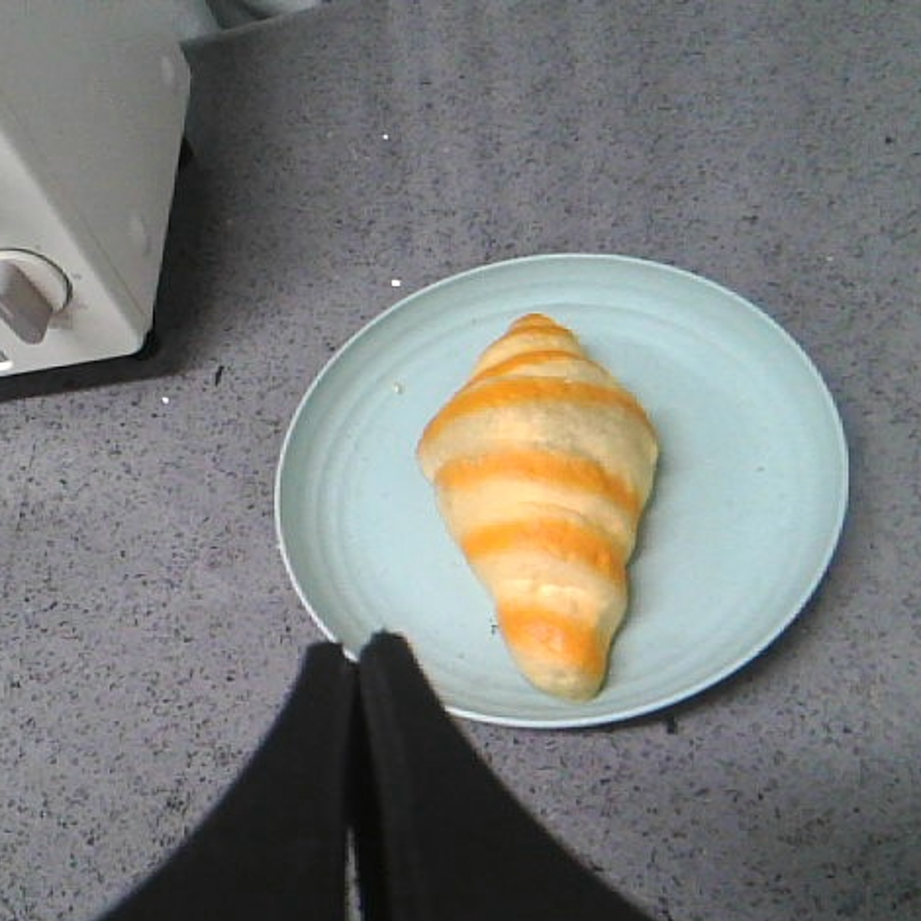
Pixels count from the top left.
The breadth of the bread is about 7.5 cm.
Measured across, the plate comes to 19.5 cm.
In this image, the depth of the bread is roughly 31.9 cm.
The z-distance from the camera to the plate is 34.0 cm.
